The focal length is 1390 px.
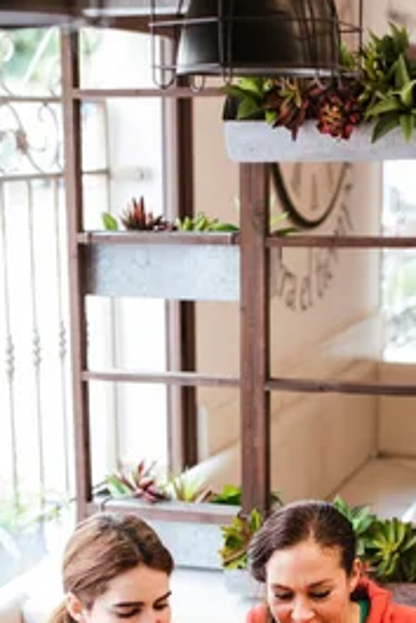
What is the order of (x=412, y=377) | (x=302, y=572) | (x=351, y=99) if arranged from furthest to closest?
(x=412, y=377), (x=351, y=99), (x=302, y=572)

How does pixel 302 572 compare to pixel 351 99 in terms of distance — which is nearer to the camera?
pixel 302 572

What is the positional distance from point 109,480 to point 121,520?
1.42 metres

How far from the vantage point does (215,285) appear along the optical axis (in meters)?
3.76

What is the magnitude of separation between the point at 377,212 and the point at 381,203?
17 cm

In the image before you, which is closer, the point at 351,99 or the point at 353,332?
the point at 351,99

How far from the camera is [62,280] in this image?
460cm

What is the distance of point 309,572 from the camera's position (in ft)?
7.98

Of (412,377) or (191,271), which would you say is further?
(412,377)

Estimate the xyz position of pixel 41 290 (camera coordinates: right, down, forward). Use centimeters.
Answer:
(-53, -7, 446)

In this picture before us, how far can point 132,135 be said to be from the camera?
16.2 feet

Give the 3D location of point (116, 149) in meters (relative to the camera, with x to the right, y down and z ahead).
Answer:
(-0.32, -0.56, 4.93)

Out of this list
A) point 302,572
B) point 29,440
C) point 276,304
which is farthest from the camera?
point 276,304

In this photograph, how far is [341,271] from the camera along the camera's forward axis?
23.1 ft

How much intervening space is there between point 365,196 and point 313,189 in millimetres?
1195

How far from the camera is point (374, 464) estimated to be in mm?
7047

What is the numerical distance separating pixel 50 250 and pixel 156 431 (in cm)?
85

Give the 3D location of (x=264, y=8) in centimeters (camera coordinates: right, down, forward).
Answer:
(10, -55, 258)

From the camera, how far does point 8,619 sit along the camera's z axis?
10.8 ft

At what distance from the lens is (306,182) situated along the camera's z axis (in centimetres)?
625

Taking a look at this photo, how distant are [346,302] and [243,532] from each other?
3.70 meters

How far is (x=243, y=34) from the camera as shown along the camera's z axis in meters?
2.59

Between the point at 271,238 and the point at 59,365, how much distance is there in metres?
1.20
